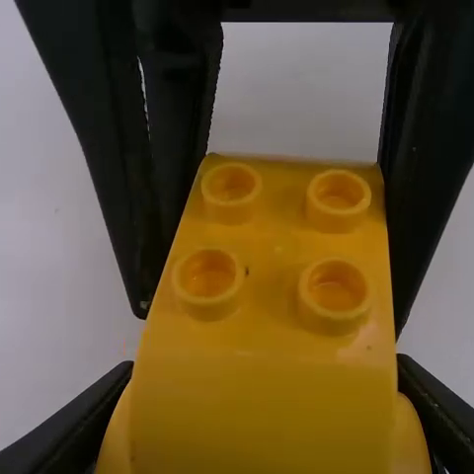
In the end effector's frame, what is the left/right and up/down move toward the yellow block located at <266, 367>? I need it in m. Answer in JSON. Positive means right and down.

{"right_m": 0.000, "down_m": -0.036}

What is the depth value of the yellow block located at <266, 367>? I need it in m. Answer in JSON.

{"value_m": 0.049}

